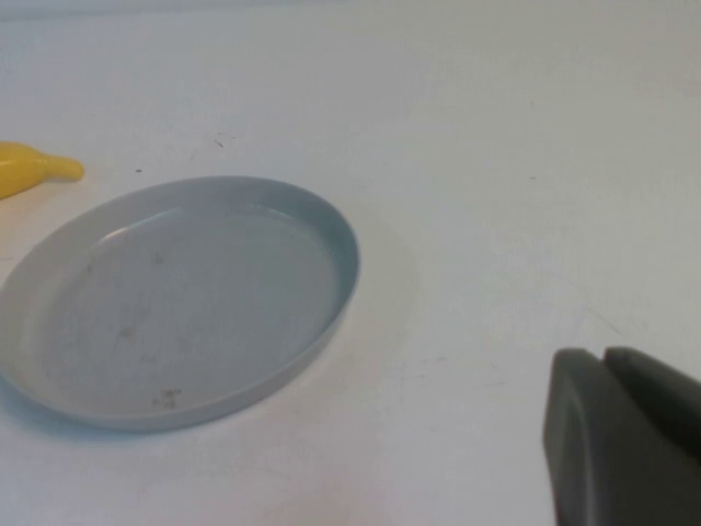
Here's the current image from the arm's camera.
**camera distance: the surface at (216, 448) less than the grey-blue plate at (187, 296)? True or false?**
true

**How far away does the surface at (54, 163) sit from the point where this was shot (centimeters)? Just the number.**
46.3

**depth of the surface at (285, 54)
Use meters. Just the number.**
0.610

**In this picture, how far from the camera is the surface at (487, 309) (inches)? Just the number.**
13.2

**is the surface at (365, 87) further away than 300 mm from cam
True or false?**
true

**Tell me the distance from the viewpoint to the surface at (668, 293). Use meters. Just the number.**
0.333

